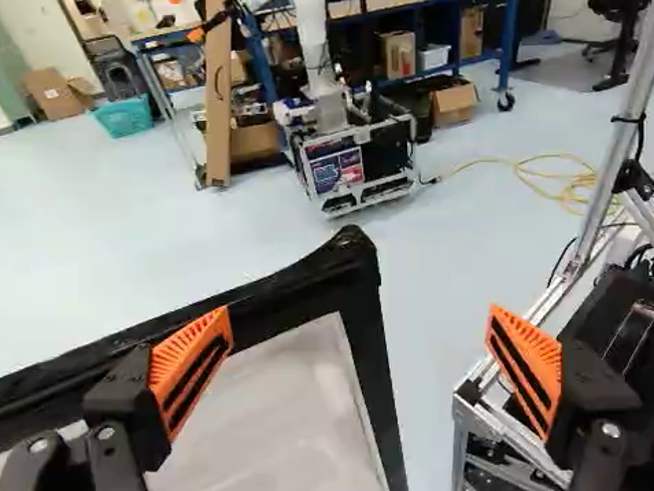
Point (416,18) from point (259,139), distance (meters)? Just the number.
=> 1.29
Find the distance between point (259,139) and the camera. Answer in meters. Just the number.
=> 2.26
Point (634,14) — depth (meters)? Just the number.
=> 2.40
